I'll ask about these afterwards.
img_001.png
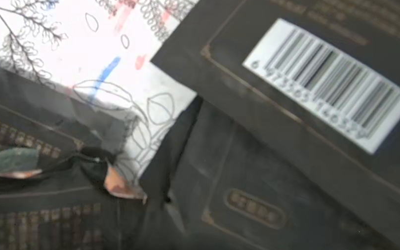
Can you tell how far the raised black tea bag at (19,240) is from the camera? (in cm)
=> Approximately 8.6 cm.
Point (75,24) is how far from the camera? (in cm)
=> Approximately 10.5 cm.
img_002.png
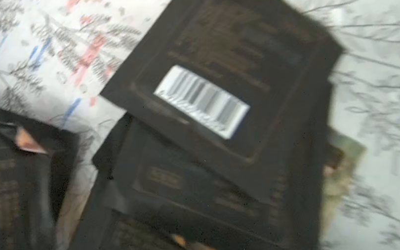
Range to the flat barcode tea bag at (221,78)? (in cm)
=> Approximately 15.5 cm.
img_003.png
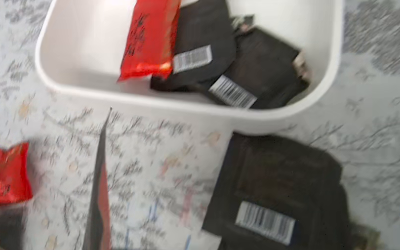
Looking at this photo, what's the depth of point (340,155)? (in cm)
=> Approximately 29.9 cm.
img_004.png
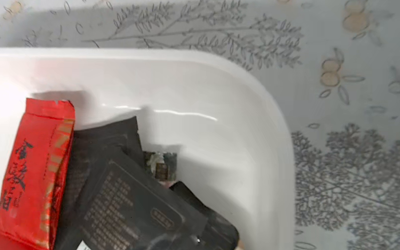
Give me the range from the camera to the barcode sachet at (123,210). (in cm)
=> Approximately 20.1 cm.
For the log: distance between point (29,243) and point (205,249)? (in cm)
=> Approximately 11.3 cm.
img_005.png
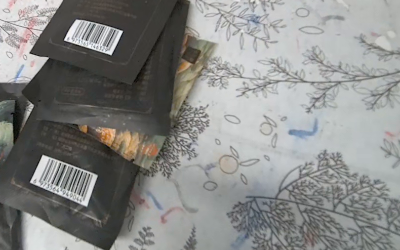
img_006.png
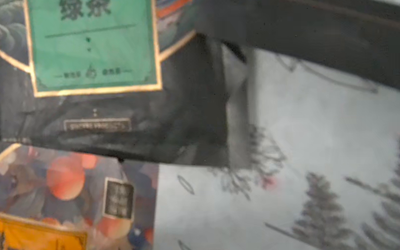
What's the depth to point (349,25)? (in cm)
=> Approximately 7.9 cm.
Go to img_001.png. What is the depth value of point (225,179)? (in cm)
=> Approximately 9.6 cm.
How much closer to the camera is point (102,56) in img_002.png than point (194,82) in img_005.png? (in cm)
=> 2.7 cm.
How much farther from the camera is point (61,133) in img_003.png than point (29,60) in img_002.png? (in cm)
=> 16.8 cm.
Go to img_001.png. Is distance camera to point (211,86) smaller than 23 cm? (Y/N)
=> Y.
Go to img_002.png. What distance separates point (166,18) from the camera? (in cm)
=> Approximately 16.7 cm.
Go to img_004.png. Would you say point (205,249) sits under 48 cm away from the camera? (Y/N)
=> Y.
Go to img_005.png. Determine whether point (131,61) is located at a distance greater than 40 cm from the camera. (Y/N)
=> N.
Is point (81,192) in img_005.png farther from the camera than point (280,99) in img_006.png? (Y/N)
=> Y.
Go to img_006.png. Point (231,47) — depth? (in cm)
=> Approximately 8.7 cm.
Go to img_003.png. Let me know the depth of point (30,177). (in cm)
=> Approximately 31.2 cm.
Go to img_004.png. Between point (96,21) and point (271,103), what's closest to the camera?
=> Point (271,103).
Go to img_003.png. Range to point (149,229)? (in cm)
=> Approximately 28.9 cm.
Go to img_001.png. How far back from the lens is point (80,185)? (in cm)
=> Approximately 9.4 cm.
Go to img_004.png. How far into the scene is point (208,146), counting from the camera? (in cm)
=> Approximately 22.4 cm.
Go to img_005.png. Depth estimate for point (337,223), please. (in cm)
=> Approximately 17.7 cm.
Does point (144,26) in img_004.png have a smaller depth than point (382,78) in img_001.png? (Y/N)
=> N.
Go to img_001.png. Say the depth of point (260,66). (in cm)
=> Approximately 9.8 cm.
